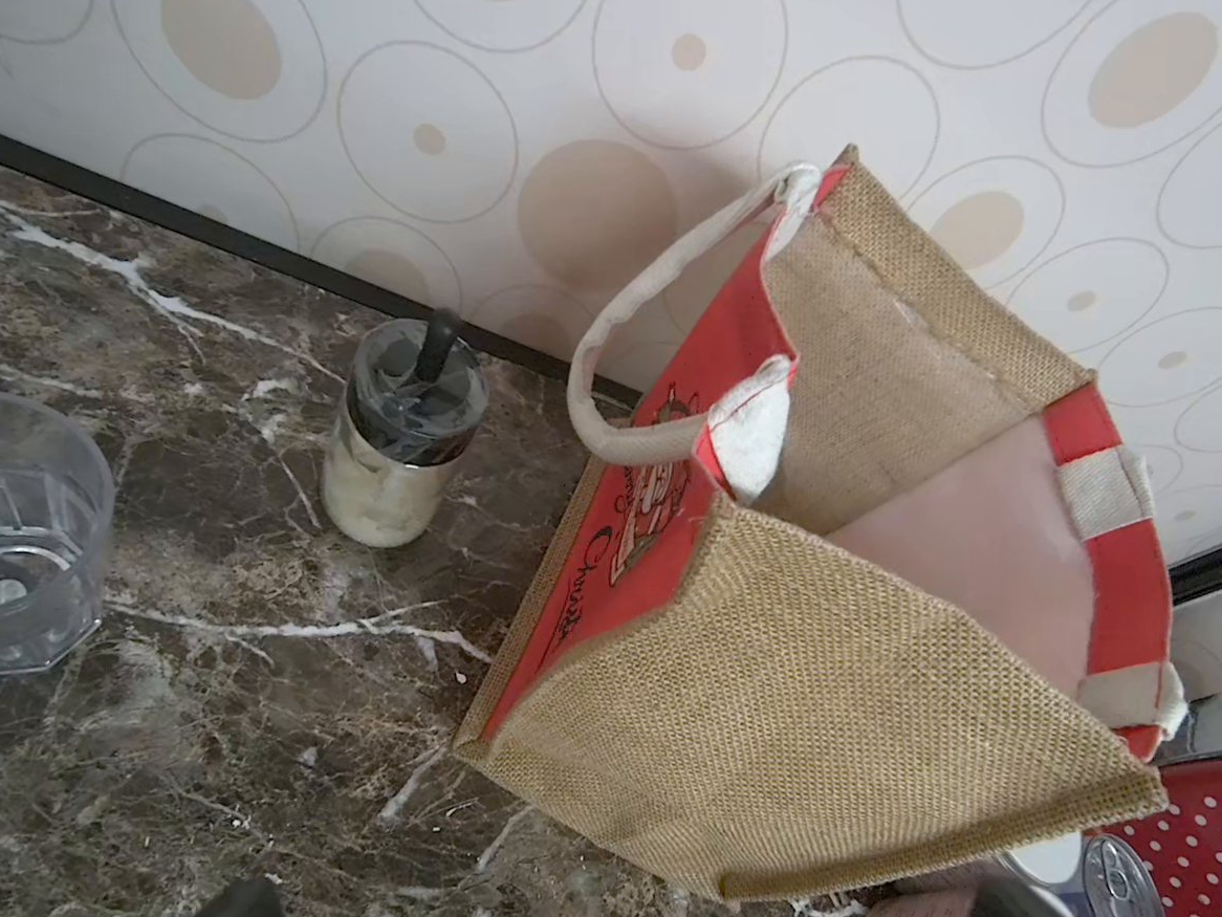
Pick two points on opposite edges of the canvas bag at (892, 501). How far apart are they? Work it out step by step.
Actual span: about 31.0 cm
Edges: (771, 898), (963, 273)
Span in pixels = sqrt((963 - 771)^2 + (898 - 273)^2) = 654 px
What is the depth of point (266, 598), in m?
0.357
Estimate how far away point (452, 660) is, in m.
0.389
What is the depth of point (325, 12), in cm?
36.5
